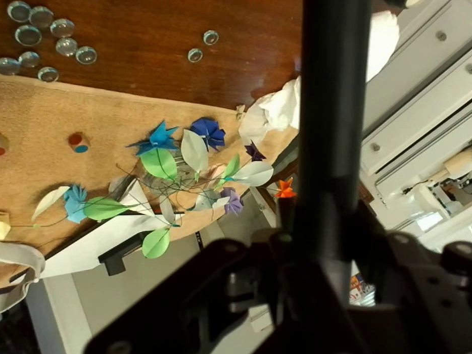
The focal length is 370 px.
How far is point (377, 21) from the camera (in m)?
0.527
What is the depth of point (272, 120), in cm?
64.9
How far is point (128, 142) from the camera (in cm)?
53.8
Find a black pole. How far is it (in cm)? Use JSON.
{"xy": [336, 18], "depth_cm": 11.9}
